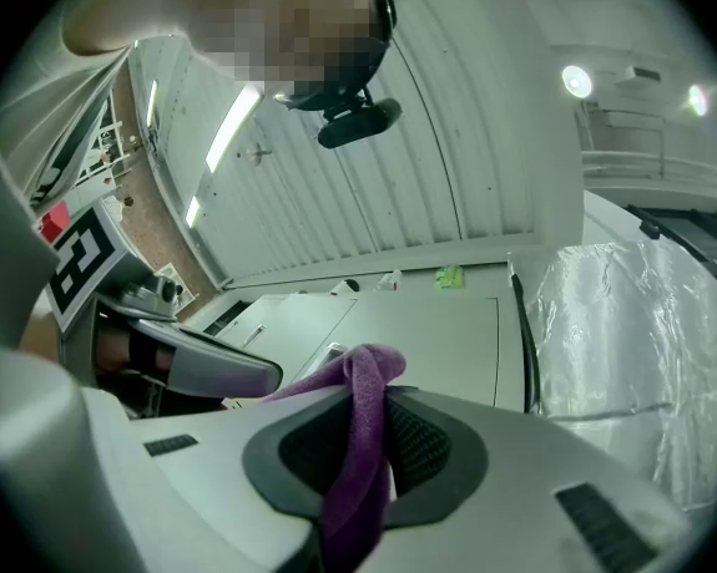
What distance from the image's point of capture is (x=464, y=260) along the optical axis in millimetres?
1100

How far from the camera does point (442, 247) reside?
1.24 metres

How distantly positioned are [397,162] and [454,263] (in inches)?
30.74

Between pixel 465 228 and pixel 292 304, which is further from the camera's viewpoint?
pixel 465 228

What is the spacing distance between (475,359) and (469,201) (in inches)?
47.25

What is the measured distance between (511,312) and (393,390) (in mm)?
247

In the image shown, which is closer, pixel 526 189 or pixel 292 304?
pixel 292 304

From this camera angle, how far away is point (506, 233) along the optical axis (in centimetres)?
101.4

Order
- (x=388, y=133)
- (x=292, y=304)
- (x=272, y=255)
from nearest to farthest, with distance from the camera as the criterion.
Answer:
(x=292, y=304)
(x=388, y=133)
(x=272, y=255)

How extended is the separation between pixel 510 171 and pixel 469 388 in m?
1.26

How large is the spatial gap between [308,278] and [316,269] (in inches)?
4.87

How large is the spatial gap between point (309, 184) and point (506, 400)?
185.3cm

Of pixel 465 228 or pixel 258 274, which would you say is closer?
pixel 465 228

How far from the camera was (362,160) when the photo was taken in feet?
4.00

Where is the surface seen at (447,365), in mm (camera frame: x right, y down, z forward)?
(109, 98, 208)

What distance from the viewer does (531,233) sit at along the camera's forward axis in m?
0.90

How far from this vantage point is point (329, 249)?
191.1 centimetres

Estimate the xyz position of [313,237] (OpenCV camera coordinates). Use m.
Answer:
(-0.472, -0.516, 1.925)

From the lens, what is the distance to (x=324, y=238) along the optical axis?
1.86 meters

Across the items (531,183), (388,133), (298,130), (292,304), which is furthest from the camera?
(298,130)

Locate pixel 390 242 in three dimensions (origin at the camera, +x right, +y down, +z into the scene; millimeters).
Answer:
(265, -367, 1515)

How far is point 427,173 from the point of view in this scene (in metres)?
1.07

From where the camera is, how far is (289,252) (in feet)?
7.48
